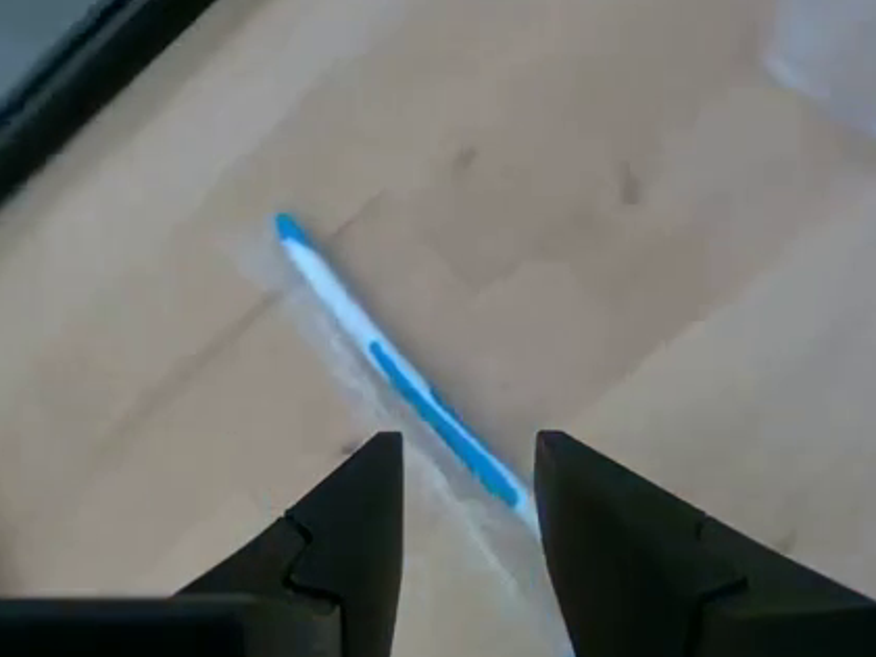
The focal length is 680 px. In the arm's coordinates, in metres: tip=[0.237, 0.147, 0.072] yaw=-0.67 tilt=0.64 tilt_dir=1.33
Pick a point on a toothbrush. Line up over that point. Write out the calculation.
Toothbrush: at (501, 482)
Where the gripper would land: (529, 468)
Gap right in the image ≈ -0.007 m
Gap up in the image ≈ -0.004 m
Image right, in the arm's axes = (cos(yaw), sin(yaw)) = (cos(-0.67), sin(-0.67)) = (0.784, -0.621)
Image up, in the arm's axes = (-sin(yaw), cos(yaw)) = (0.621, 0.784)
Move = gap right · image right + gap up · image up = -0.007 · (0.784, -0.621) + (-0.004) · (0.621, 0.784) = (-0.008, 0.001) m
Target = tip + move = (0.237, 0.147) + (-0.008, 0.001) = (0.229, 0.148) m
Distance to move = √((-0.008)² + 0.001²) = 0.008 m
Lined up already (within 0.02 m)? 0.008 < 0.02, so yes
